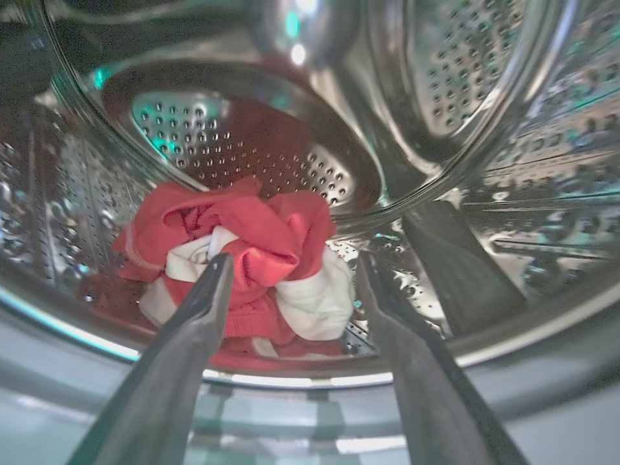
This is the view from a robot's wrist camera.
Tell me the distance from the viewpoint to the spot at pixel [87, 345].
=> Maybe 13.7 centimetres.
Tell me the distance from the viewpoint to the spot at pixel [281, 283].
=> Maybe 25.5 centimetres.
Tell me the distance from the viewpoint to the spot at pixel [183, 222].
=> Maybe 24.7 centimetres.
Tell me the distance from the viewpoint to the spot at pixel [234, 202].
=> Maybe 24.4 centimetres.
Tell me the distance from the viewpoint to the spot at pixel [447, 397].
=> Maybe 6.2 centimetres.
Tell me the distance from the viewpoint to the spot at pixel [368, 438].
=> Maybe 14.3 centimetres.
